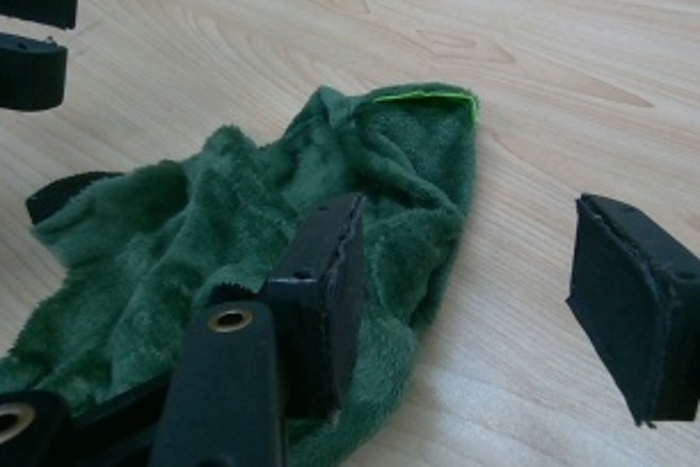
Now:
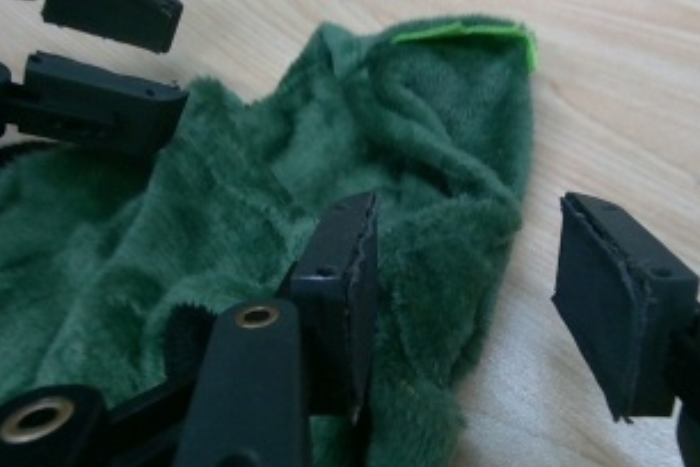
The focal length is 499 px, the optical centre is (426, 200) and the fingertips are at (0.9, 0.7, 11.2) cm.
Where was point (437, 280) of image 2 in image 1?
[402, 258]
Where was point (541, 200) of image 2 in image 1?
[481, 216]
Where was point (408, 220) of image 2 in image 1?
[383, 223]
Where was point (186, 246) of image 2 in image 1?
[219, 247]
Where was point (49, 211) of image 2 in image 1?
[112, 223]
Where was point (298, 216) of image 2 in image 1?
[300, 226]
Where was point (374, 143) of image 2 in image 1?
[359, 174]
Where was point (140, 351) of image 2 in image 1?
[188, 319]
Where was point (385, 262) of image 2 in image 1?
[368, 251]
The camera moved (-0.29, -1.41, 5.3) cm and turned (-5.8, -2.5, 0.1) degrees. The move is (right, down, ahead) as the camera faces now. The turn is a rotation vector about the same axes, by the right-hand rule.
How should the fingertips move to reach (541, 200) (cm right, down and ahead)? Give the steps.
Same point in image 1: (481, 216)
Lens distortion: small
Without the rotation = (481, 216) rotated by (5.8, 2.5, -0.1) degrees = (503, 165)
Disparity in x = 503 - 541 = -38 px
Pixels from centre = 503 - 426 = 77 px
Depth = (focal length * move right - pixels from centre * move ahead) / disparity = (499 * (-0.29) - 77 * 5.3) / (-38) = (-144.71 - 408.1) / (-38) = -552.81 / (-38) = 14.5 cm
Right of the camera = (x - centre x) * depth / focal length = (541 - 426) * 14.5 / 499 = 3.3 cm
Down from the camera = (y - centre y) * depth / focal length = (200 - 200) * 14.5 / 499 = 0.0 cm
From the fingertips = (right, down, depth) - fingertips = (3.3, 0.0, 14.5) - (0.9, 0.7, 11.2) = (2.4, -0.7, 3.3) cm
Between the fingers? no
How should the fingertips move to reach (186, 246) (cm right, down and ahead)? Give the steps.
Same point in image 1: (219, 247)
Lens distortion: small
Without the rotation = (219, 247) rotated by (5.8, 2.5, -0.1) degrees = (245, 196)
Disparity in x = 245 - 186 = 59 px
Pixels from centre = 245 - 426 = -181 px
Depth = (focal length * move right - pixels from centre * move ahead) / disparity = (499 * (-0.29) - (-181) * 5.3) / 59 = (-144.71 - (-959.3)) / 59 = 814.59 / 59 = 13.8 cm
Right of the camera = (x - centre x) * depth / focal length = (186 - 426) * 13.8 / 499 = -6.6 cm
Down from the camera = (y - centre y) * depth / focal length = (246 - 200) * 13.8 / 499 = 1.3 cm
From the fingertips = (right, down, depth) - fingertips = (-6.6, 1.3, 13.8) - (0.9, 0.7, 11.2) = (-7.5, 0.6, 2.6) cm
Between the fingers? no
